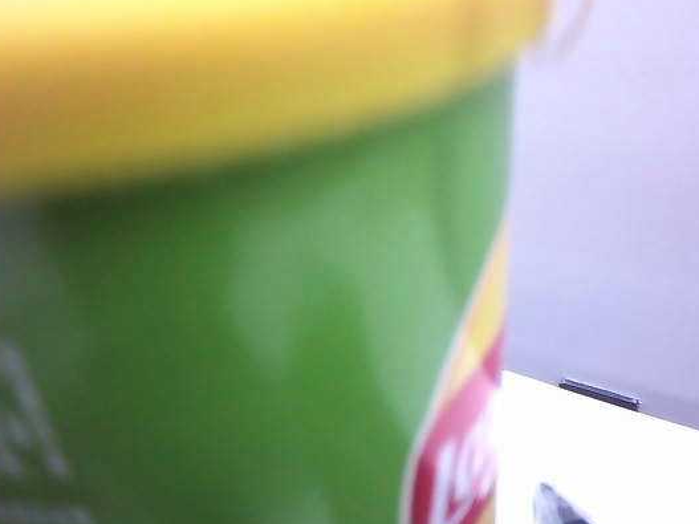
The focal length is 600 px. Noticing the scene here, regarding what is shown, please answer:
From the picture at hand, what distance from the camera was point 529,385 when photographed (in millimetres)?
315

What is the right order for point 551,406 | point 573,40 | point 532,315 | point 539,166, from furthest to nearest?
point 532,315 > point 539,166 > point 573,40 > point 551,406

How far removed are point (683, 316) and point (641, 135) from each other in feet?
0.609

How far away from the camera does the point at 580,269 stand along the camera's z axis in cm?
63.0

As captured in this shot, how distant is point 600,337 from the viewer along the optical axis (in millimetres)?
651

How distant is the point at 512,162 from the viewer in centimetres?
61.9

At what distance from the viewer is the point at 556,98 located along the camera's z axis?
569mm

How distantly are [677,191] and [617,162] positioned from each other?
0.057 meters

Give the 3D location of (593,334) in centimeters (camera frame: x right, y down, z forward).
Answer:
(26.4, 7.9, 65.4)

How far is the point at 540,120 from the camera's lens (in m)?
0.585

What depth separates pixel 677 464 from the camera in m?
0.258

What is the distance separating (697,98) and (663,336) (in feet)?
0.781

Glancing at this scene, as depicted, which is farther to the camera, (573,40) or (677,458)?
(573,40)

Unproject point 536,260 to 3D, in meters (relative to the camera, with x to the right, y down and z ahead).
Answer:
(0.202, -0.001, 0.653)

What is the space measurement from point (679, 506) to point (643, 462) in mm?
25

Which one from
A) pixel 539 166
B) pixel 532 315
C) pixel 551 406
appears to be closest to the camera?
pixel 551 406

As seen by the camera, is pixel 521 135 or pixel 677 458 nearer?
pixel 677 458

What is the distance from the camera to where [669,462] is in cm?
26.0

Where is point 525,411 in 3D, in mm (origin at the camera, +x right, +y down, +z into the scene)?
(87, 74, 297)

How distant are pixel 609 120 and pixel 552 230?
12.6cm

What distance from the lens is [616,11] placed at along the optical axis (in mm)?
512

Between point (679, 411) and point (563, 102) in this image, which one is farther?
point (679, 411)

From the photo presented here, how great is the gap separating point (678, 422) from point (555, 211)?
26.4 cm
